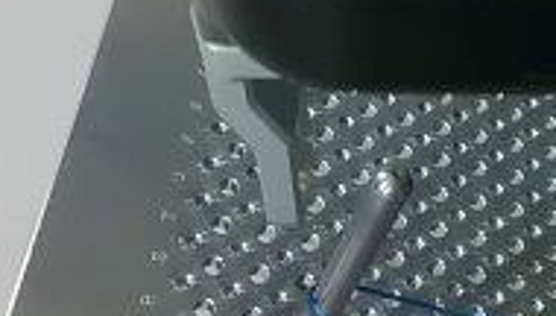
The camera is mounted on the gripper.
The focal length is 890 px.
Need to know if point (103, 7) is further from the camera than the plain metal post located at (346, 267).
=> yes
